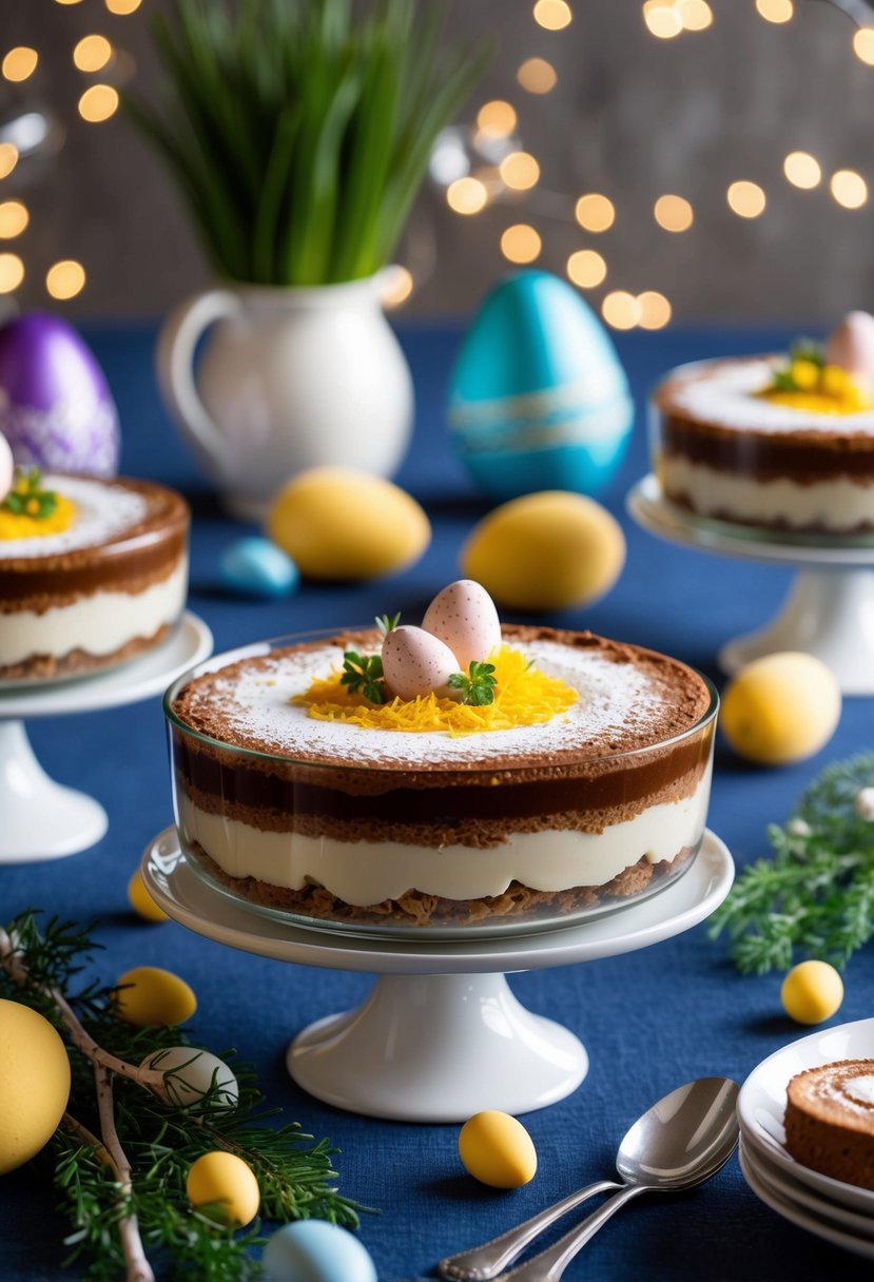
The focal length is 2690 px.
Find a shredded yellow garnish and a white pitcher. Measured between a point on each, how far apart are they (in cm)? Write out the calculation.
Shredded yellow garnish: pixel (450, 714), depth ≈ 93.4 cm
White pitcher: pixel (286, 386), depth ≈ 168.0 cm
Offset in the image plane ≈ 21.0 cm
Depth offset = 168.0 - 93.4 = 74.6 cm
Straight-line distance = √(offset in the image plane² + depth offset²) = √(21.0² + 74.6²) = 77.5 cm
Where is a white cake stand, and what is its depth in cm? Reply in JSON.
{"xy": [434, 992], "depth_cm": 98.7}
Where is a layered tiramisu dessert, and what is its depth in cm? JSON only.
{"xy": [442, 770], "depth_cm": 88.5}
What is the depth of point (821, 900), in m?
1.137
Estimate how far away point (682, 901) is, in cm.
94.5
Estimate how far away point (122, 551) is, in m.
1.179
